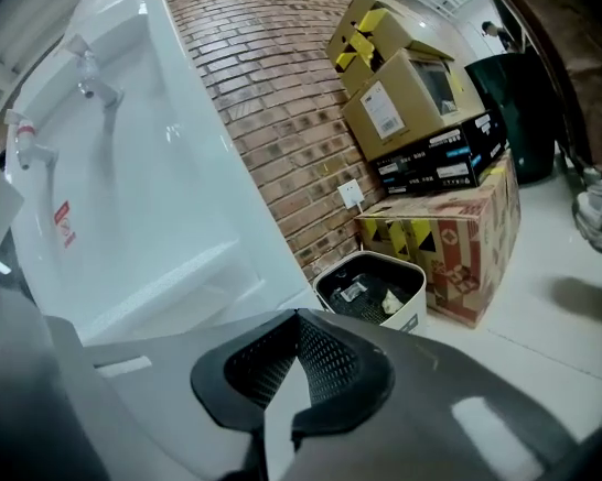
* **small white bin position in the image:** (373, 281)
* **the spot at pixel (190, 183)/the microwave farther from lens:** not found
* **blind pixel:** not in frame
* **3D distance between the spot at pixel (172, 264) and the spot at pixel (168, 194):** 5.8 cm
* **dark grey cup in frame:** no
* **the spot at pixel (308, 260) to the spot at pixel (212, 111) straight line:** 52.7 cm
